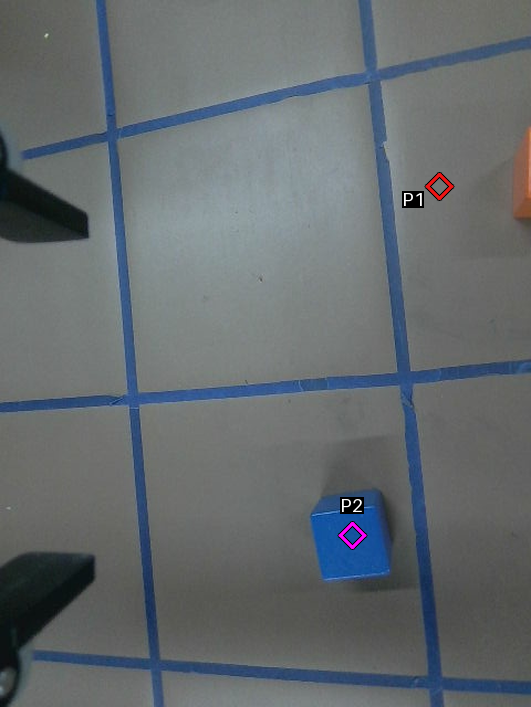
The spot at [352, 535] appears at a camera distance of 0.365 m.
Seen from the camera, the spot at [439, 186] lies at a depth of 0.404 m.
